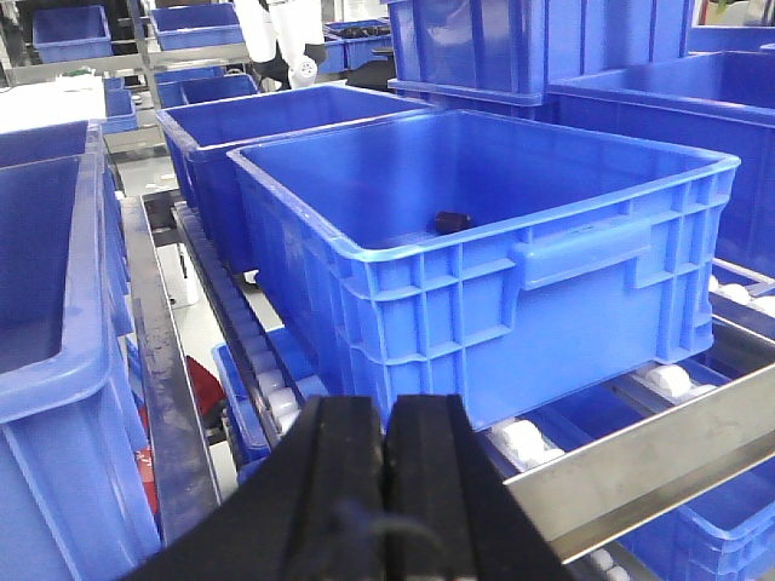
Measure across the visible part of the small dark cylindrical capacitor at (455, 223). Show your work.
True size ≈ 4.9 cm
Opposite edges: (434, 223), (470, 223)
Size in the image = 470 − 434 = 36 px
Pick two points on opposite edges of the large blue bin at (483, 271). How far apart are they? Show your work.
True size ≈ 43.4 cm
Opposite edges: (253, 244), (709, 299)
Size in the image = √((709 − 253)² + (299 − 244)²) = 459 px
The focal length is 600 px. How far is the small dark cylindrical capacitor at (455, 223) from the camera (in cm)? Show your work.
Distance from the camera = focal length × true size / size in the image = 600 × 4.9 / 36 = 81.7 cm
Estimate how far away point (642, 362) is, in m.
0.490
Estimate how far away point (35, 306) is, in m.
0.654
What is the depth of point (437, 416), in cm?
10.6
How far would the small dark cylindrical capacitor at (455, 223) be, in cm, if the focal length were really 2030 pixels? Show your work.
Distance from the camera = focal length × true size / size in the image = 2030 × 4.9 / 36 = 276.3 cm
